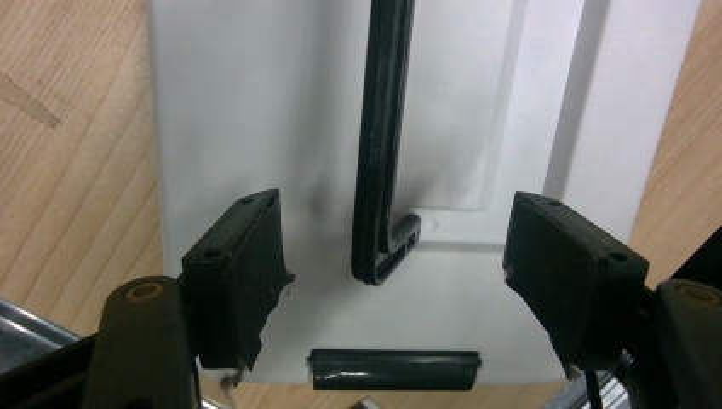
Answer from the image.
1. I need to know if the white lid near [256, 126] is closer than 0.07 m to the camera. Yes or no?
No
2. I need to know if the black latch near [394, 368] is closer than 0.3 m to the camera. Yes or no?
Yes
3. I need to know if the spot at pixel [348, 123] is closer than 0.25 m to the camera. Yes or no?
Yes
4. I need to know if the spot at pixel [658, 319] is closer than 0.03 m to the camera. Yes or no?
No
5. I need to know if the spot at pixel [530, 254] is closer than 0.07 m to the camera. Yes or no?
No
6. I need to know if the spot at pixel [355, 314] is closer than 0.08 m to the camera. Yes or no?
No
